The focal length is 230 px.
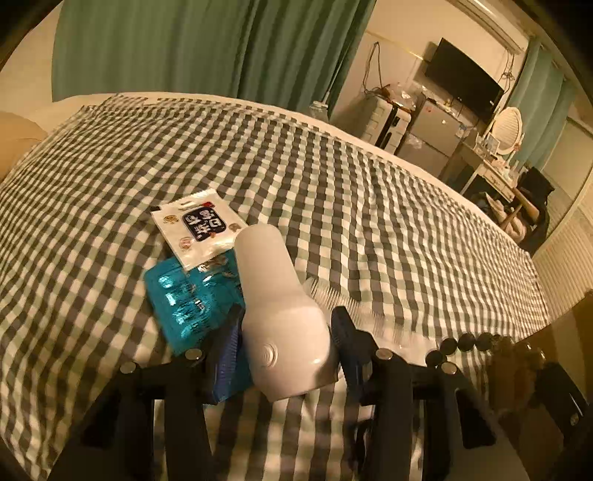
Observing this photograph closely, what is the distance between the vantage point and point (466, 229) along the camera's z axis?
284 millimetres

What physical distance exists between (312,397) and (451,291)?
193 millimetres

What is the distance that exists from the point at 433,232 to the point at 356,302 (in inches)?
6.82

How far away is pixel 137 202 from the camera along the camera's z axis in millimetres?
170

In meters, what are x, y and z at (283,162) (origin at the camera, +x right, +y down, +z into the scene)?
(-0.004, -0.104, 0.248)

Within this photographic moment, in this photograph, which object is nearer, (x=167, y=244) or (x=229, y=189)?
(x=167, y=244)

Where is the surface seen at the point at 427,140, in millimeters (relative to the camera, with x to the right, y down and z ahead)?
(989, -795, 1244)

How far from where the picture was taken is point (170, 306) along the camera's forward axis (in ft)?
0.403

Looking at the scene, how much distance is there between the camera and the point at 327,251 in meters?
0.187

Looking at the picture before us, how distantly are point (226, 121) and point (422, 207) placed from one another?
0.296 m

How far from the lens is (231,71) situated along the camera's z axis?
143.1 cm

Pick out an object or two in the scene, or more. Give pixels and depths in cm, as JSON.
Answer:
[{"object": "dark label", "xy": [198, 226], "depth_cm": 16.3}, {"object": "green-and-white checked bedspread", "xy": [371, 207], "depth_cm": 24.1}, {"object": "translucent plastic strip", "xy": [334, 296], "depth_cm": 16.2}, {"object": "beads", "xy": [467, 342], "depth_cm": 16.1}, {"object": "teal blister pack", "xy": [185, 300], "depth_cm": 12.8}]

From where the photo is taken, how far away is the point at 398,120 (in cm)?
119.2

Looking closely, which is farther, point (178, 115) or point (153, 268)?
point (178, 115)

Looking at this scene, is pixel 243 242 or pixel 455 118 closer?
pixel 243 242

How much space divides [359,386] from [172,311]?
0.357 ft

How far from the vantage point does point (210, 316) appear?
12.7 cm

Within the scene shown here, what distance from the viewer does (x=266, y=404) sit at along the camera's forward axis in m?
0.108
